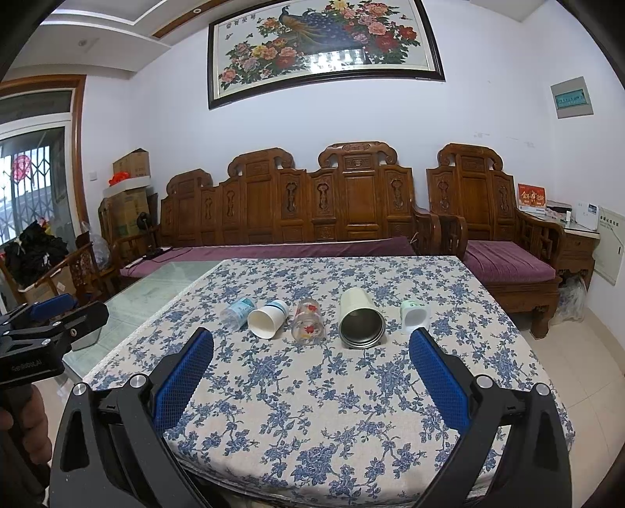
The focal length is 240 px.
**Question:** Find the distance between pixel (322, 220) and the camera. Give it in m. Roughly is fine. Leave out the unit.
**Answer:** 1.57

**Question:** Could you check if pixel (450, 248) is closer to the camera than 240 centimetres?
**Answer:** Yes

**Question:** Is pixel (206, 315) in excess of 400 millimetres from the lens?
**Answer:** Yes

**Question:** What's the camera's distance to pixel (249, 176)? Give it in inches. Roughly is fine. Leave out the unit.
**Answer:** 65

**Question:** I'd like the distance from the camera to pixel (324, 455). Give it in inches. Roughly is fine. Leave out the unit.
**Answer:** 10

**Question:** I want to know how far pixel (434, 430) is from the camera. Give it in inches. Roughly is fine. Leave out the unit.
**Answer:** 10

